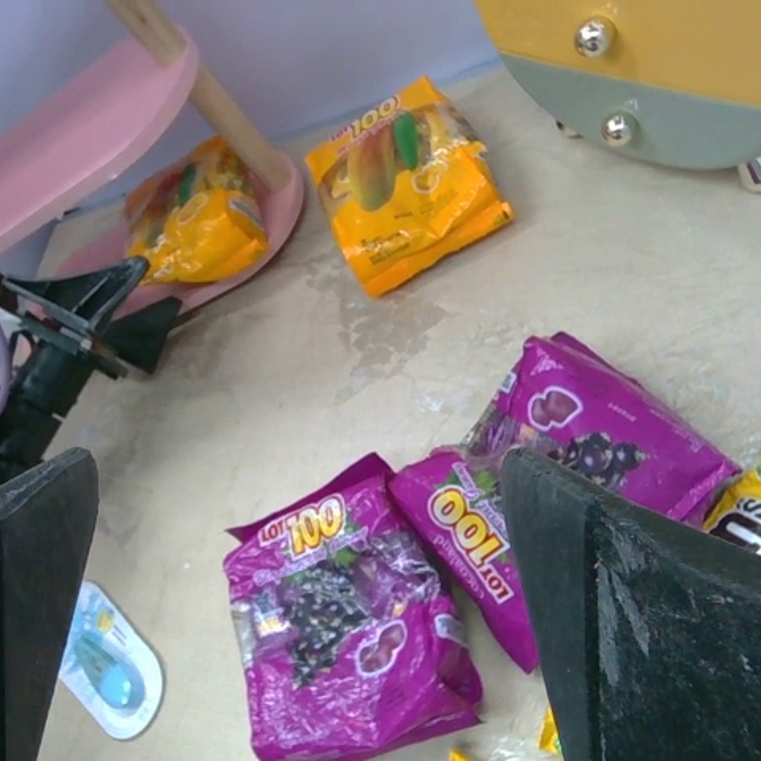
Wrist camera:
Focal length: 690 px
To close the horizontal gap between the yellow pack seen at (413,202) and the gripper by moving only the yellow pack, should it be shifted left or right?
Left
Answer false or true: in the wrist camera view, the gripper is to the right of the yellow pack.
False
